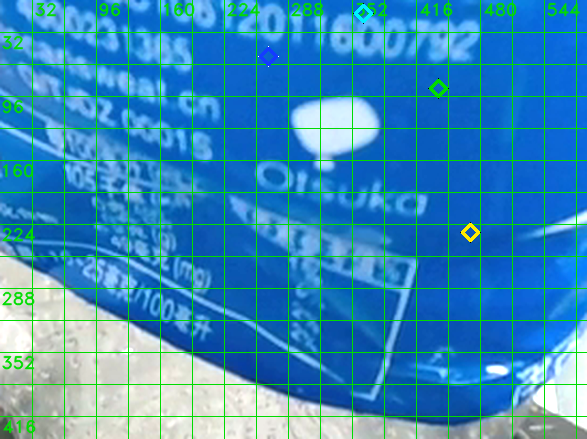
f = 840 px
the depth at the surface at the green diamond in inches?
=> 1.9 inches
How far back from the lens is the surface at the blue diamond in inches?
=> 1.9 inches
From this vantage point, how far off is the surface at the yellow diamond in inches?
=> 2.1 inches
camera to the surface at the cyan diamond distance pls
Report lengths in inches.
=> 1.8 inches
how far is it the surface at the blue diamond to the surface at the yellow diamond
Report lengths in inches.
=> 0.7 inches
